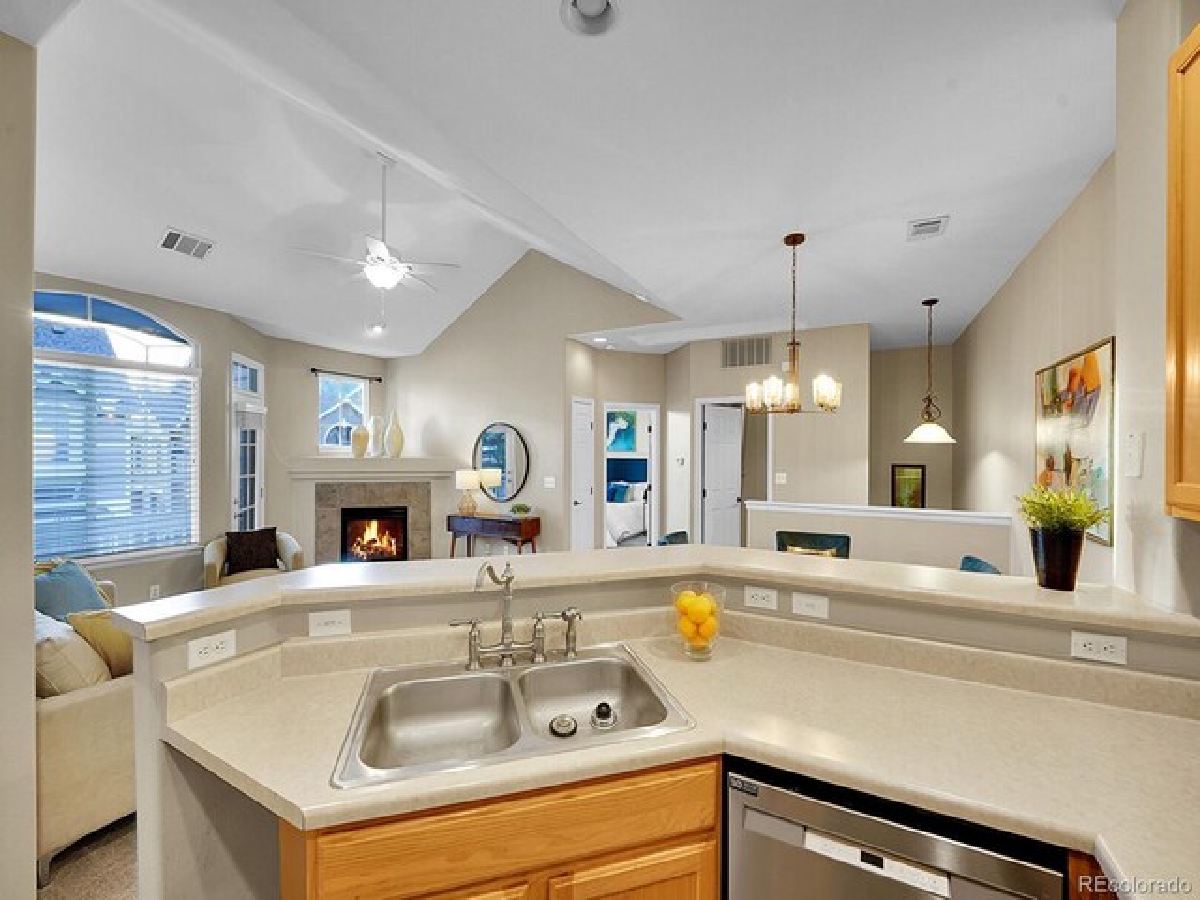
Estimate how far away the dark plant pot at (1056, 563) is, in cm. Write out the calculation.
Opposite edges: (1058, 527), (1058, 591)
Physical size ≈ 17.3 cm
Size in pixels = 591 − 527 = 64 px
Focal length ≈ 550 px
Depth = focal length × physical size ÷ size in pixels = 550 × 17.3 ÷ 64 = 148.7 cm
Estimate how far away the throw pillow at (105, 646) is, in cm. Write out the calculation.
Opposite edges: (80, 612), (131, 673)
Physical size ≈ 32.1 cm
Size in pixels = √((131 − 80)² + (673 − 612)²) = 80 px
Depth = focal length × physical size ÷ size in pixels = 550 × 32.1 ÷ 80 = 220.7 cm
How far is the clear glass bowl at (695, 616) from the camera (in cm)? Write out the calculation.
Opposite edges: (698, 582), (698, 659)
Physical size ≈ 22.5 cm
Size in pixels = 659 − 582 = 77 px
Depth = focal length × physical size ÷ size in pixels = 550 × 22.5 ÷ 77 = 160.7 cm
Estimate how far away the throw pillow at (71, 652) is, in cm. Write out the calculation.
Opposite edges: (41, 613), (41, 698)
Physical size ≈ 31.9 cm
Size in pixels = 698 − 613 = 85 px
Depth = focal length × physical size ÷ size in pixels = 550 × 31.9 ÷ 85 = 206.4 cm
